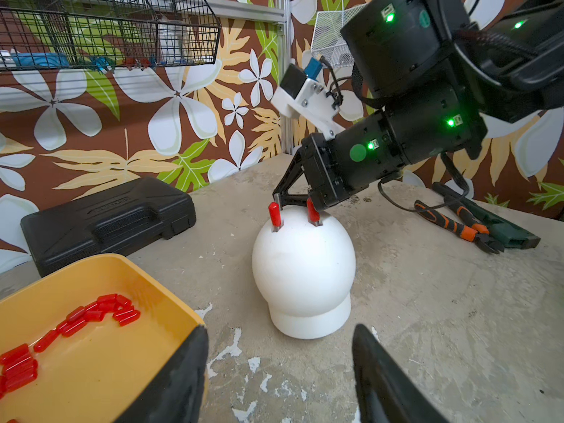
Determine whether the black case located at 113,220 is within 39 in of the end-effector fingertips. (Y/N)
Y.
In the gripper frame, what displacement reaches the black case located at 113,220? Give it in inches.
left by 11.1, down by 4.9, forward by 11.4
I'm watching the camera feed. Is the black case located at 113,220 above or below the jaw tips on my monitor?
Above.
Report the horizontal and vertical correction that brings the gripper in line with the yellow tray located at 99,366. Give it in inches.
left by 7.8, down by 7.1
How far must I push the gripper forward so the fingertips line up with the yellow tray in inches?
3.8
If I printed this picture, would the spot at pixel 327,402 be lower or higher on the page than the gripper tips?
Lower.
